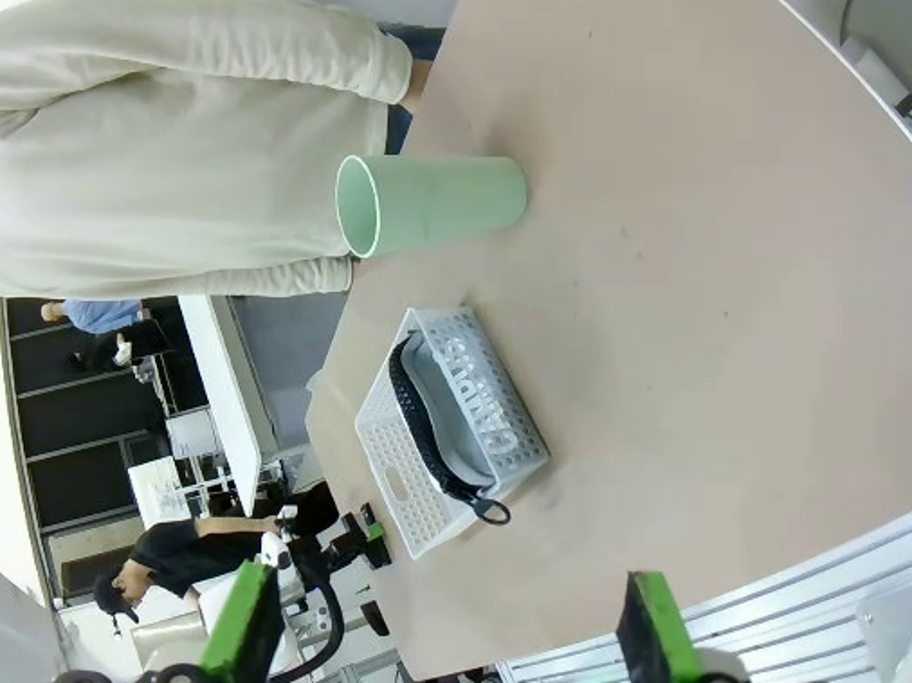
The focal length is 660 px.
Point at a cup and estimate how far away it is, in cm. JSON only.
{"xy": [399, 202], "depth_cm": 47.1}
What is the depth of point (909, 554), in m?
0.368
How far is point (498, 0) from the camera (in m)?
0.517
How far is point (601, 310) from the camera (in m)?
0.510
